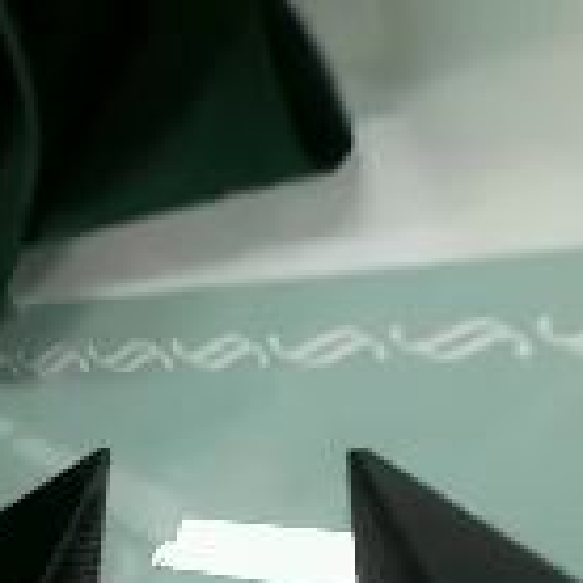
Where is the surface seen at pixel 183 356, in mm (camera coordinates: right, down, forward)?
(-30, 19, 272)

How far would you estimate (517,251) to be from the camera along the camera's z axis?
20.5 cm

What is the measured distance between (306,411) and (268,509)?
0.127 ft

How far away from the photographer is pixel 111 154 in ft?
0.827

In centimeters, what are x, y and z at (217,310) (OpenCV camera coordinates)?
(-2.0, 0.5, 25.8)

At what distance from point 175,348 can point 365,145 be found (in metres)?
0.089

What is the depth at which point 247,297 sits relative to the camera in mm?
251

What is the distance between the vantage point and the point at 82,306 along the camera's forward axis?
0.944 ft

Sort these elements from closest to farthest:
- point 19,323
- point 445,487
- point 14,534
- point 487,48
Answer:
point 14,534 → point 487,48 → point 445,487 → point 19,323

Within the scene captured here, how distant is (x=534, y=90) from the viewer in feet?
0.628

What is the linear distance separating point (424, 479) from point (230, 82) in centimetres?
10.7

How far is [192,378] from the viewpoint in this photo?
0.897 ft

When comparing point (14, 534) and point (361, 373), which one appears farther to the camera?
point (361, 373)

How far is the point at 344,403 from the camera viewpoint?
24.6cm

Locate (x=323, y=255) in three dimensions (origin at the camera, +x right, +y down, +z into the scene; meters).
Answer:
(0.007, -0.009, 0.233)

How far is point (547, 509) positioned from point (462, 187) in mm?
77

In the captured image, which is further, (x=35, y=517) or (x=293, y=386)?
(x=293, y=386)

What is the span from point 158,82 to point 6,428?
155 millimetres

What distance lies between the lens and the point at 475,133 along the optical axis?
0.201 m

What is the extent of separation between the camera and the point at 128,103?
0.242 metres

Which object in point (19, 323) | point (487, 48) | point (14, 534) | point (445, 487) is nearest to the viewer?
point (14, 534)

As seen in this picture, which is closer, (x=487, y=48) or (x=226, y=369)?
(x=487, y=48)

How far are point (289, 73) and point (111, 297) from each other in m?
0.096
